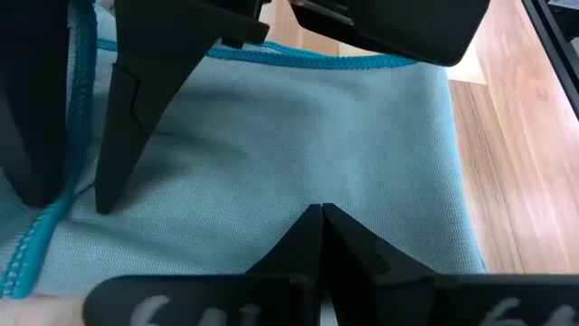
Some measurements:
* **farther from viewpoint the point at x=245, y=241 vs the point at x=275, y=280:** the point at x=245, y=241
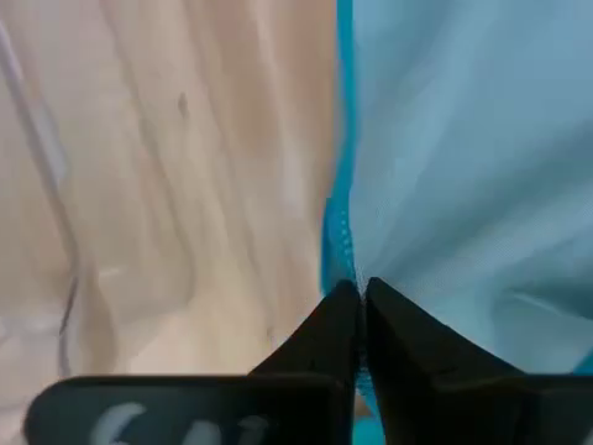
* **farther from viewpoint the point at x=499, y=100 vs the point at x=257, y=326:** the point at x=257, y=326
